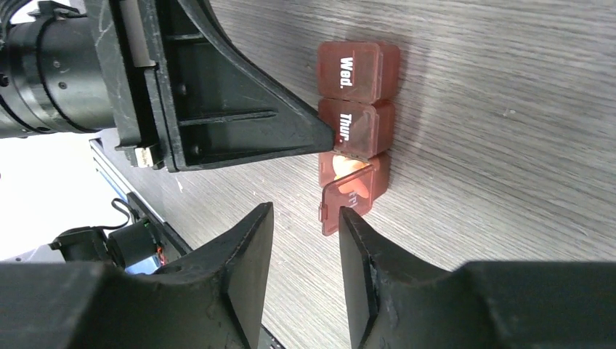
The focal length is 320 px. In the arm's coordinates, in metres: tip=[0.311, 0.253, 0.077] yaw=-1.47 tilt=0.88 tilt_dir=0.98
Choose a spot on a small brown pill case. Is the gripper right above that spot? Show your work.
Small brown pill case: at (356, 110)
Spot straight below the gripper: (326, 199)
Error right in the image: about 0.001 m
Error up in the image: about 0.043 m
Image right, in the arm's axes = (cos(yaw), sin(yaw)) = (cos(-1.47), sin(-1.47)) = (0.101, -0.995)
Image up, in the arm's axes = (-sin(yaw), cos(yaw)) = (0.995, 0.101)
Move = error right * image right + error up * image up = 0.001 * (0.101, -0.995) + 0.043 * (0.995, 0.101) = (0.043, 0.003) m
New position = tip + move = (0.311, 0.253) + (0.043, 0.003) = (0.354, 0.256) m
Distance to move = sqrt(0.043^2 + 0.003^2) = 0.043 m
Lined up (within 0.02 m)? 0.043 >= 0.02, so no
